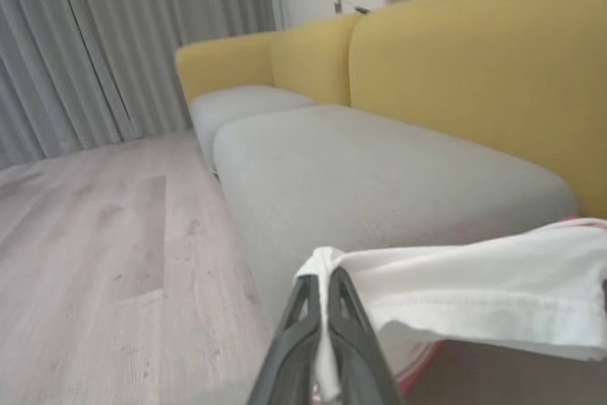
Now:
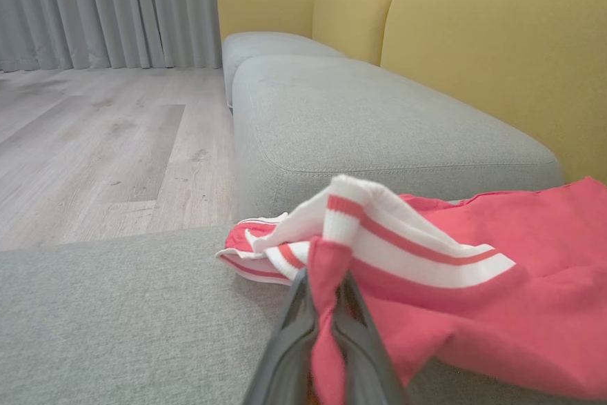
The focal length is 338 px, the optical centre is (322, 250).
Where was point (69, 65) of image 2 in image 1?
[41, 156]
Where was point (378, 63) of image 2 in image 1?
[349, 103]
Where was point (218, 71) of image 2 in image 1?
[189, 132]
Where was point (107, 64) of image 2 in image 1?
[79, 147]
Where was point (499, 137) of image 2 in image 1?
[504, 174]
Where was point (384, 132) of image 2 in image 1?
[394, 197]
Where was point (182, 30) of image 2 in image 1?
[146, 100]
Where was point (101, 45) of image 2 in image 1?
[69, 131]
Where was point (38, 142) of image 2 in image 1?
[28, 247]
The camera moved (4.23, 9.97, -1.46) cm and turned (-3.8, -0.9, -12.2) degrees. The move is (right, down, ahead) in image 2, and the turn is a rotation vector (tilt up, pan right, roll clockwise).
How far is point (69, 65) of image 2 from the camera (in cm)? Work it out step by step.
Match in image 1: (41, 156)
Lens distortion: too large to triangulate
Estimated depth ≈ 273.9 cm
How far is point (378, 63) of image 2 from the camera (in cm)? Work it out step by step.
Match in image 1: (349, 103)
Lens distortion: small
With the camera's turn undone = (349, 103) rotated by (3.8, 0.9, 12.2) degrees = (389, 85)
Parallax in y = 85 − 63 = 22 px
Pixels from centre = 85 − 250 = -165 px
Depth = (focal length × move down − pixels from centre × move ahead) ÷ parallax = (338 × 9.97 − (-165) × (-1.46)) ÷ 22 = (3369.86 − 240.9) ÷ 22 = 3128.96 ÷ 22 = 142.2 cm
